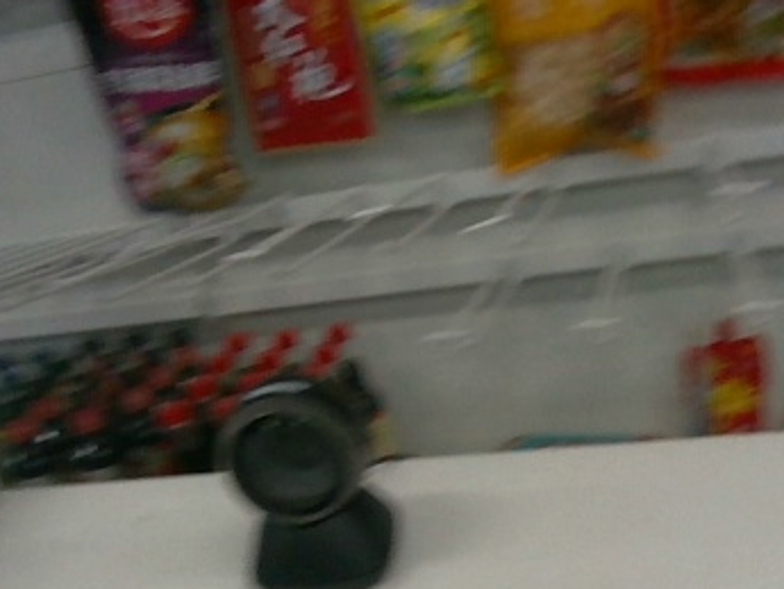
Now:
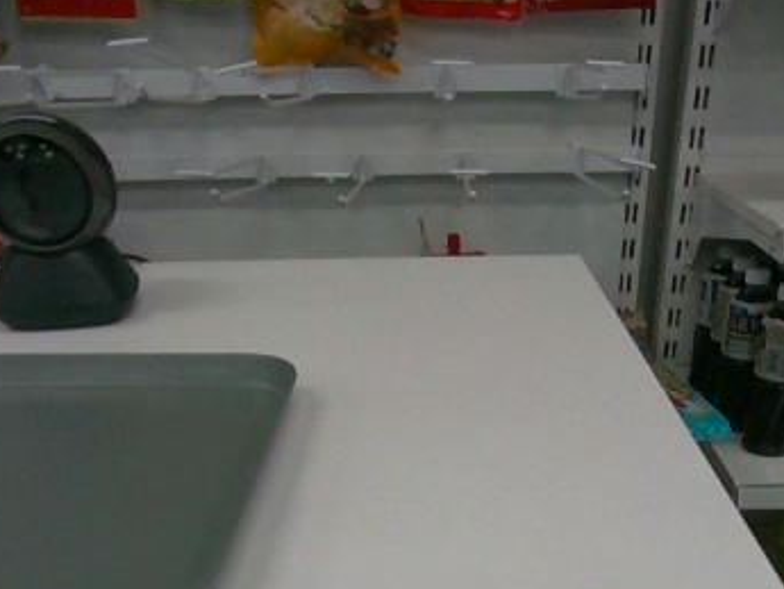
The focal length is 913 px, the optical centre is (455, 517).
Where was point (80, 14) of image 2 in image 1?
[318, 142]
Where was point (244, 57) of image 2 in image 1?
[484, 158]
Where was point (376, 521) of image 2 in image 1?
out of view
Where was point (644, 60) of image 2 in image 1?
out of view
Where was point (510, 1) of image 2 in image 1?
out of view
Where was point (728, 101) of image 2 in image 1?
out of view
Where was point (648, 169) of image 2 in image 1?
out of view
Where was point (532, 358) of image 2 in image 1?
out of view
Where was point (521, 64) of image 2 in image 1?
out of view
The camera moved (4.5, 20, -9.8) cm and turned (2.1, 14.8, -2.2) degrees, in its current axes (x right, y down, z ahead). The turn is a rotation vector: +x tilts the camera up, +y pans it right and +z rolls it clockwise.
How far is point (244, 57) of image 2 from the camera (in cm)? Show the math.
Same point in image 1: (484, 158)
Lens distortion: small
With the camera's turn undone = (484, 158) rotated by (-2.1, -14.8, 2.2) degrees = (259, 185)
Shift in y = 185 − 57 = 128 px
Pixels from centre = 185 − 517 = -332 px
Depth = (focal length × move down − pixels from centre × move ahead) ÷ shift = (913 × 20 − (-332) × (-9.8)) ÷ 128 = (18260 − 3253.6) ÷ 128 = 15006.4 ÷ 128 = 117.2 cm
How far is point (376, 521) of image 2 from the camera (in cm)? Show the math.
Same point in image 1: out of view, so can't triangulate
Depth ≈ 41.2 cm
